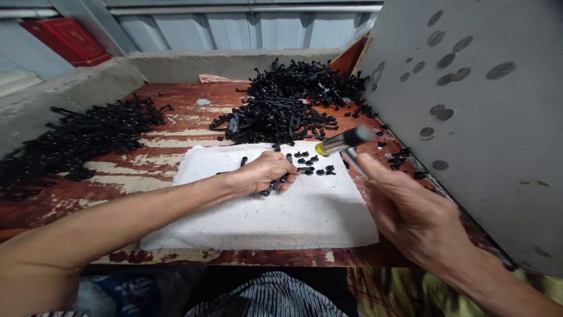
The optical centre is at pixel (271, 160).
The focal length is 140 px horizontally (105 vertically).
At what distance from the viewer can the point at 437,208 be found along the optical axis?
0.356ft

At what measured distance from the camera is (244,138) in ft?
1.089

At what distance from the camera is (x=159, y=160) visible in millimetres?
327

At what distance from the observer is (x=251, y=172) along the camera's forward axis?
0.170 meters

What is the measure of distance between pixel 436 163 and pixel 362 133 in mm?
285

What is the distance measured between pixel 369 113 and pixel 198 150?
524 mm

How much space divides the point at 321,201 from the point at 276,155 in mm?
127

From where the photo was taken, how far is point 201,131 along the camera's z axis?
0.394 metres

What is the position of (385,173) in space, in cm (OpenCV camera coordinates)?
(10.9, 1.7, 13.1)

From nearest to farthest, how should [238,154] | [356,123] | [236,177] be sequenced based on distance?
[236,177]
[238,154]
[356,123]

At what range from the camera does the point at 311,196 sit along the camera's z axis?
0.237m

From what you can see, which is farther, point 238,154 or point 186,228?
point 238,154

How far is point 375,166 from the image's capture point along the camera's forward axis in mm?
137

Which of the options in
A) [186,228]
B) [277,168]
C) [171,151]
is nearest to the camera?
[277,168]

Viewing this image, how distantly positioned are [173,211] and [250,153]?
194 mm

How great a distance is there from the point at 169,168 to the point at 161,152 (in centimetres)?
7.8

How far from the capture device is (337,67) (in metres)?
0.555

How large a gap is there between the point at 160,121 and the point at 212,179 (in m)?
0.423

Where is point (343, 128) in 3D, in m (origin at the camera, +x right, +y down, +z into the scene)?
(0.204, -0.118, 0.389)

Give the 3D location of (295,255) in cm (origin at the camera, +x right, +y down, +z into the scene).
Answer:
(3.4, 18.3, 19.8)

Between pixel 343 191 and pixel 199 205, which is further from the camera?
pixel 343 191

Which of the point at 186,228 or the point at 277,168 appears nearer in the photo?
the point at 277,168

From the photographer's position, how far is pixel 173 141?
1.215 feet
